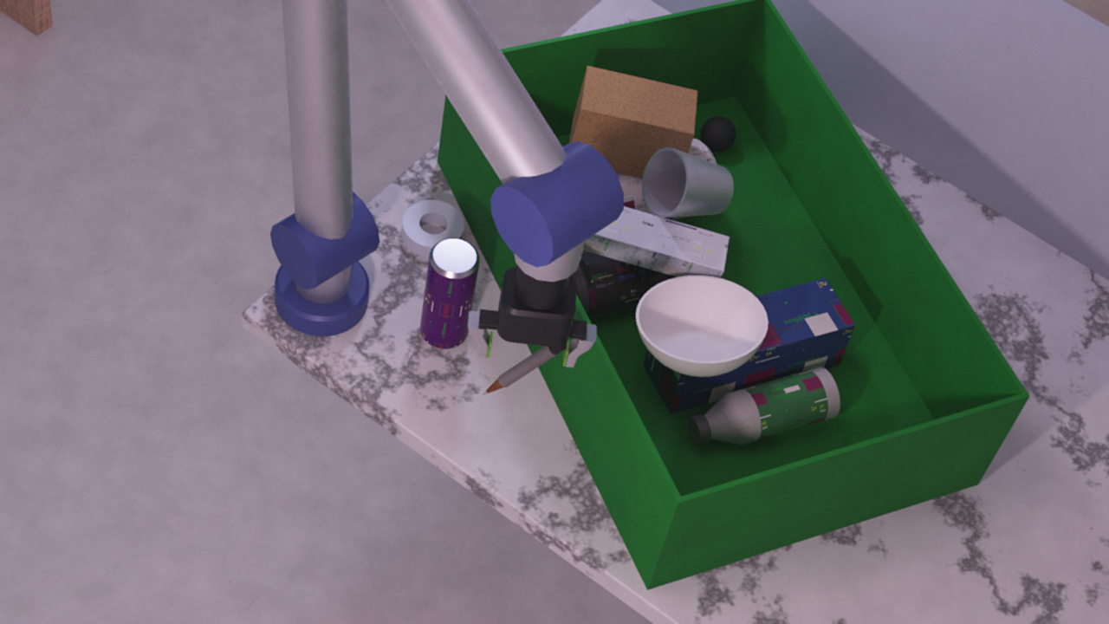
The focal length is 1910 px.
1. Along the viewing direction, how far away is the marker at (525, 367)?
Approximately 1.8 m.
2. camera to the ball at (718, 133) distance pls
Roughly 2.3 m from the viewpoint.
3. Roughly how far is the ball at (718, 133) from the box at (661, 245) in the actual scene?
Roughly 0.3 m.
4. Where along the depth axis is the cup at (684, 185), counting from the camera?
That's 2.1 m.
